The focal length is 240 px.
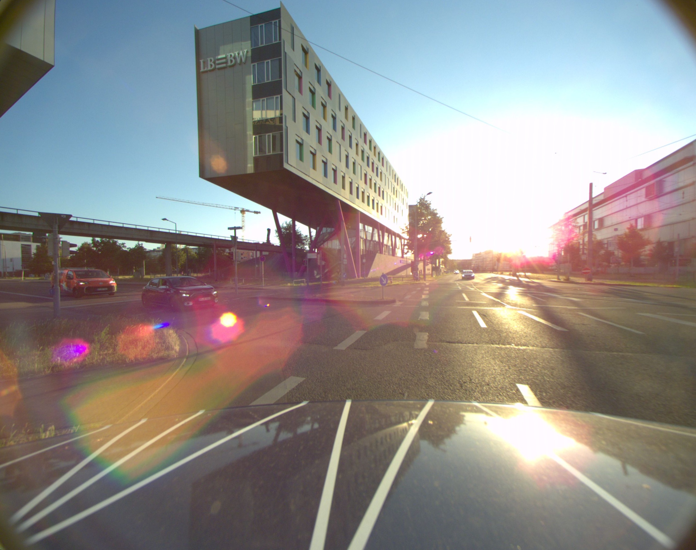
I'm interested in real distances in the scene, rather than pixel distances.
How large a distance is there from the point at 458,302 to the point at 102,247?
56.5 meters

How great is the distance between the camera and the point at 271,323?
8147 millimetres

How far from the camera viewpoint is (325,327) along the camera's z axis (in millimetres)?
7419

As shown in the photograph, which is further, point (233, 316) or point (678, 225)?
point (678, 225)

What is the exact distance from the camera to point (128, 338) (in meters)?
6.20

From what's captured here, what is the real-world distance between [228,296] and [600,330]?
703 inches

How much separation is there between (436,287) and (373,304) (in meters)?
11.1

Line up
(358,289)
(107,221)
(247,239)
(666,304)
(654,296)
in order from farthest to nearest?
(247,239)
(107,221)
(358,289)
(654,296)
(666,304)

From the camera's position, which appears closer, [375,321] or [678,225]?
[375,321]

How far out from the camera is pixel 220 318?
911cm

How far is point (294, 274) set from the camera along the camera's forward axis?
48.8 metres

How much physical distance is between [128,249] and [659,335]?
55425 mm

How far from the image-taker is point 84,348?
563 centimetres

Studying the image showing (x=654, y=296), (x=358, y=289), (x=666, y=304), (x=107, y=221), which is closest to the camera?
(x=666, y=304)

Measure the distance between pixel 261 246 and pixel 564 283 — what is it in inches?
1872

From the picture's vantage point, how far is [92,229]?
27469 mm

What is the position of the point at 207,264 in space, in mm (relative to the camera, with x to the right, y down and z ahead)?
(-32037, -2919, 55087)

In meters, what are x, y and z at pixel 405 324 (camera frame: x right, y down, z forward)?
(1.74, 1.43, 7.51)

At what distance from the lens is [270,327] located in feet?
24.7

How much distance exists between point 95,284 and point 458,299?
2255 centimetres

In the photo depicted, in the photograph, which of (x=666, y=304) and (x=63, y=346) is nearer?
(x=63, y=346)

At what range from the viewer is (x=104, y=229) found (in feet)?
93.2

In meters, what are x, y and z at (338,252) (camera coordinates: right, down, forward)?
(-2.11, -5.14, 48.83)
